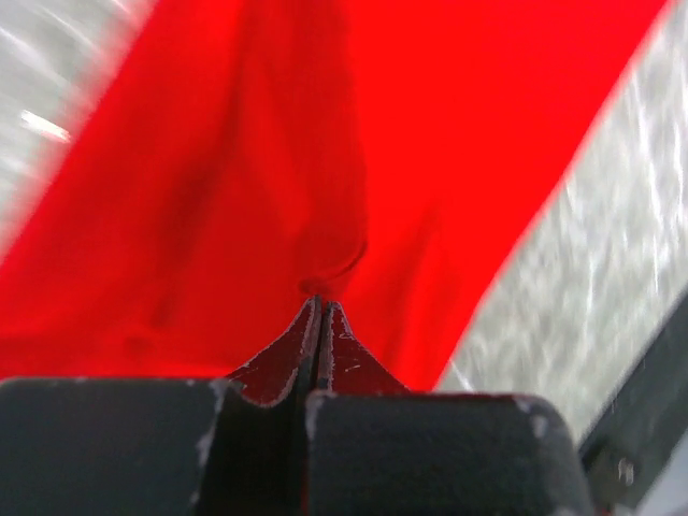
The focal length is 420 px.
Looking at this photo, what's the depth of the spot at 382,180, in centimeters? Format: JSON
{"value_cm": 22}
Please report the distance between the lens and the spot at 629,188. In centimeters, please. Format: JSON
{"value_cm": 30}
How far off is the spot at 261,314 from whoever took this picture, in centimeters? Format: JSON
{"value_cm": 20}
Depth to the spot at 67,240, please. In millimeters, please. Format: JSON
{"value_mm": 176}
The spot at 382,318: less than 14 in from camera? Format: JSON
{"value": true}
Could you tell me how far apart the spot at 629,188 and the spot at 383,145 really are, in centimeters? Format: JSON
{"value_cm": 20}
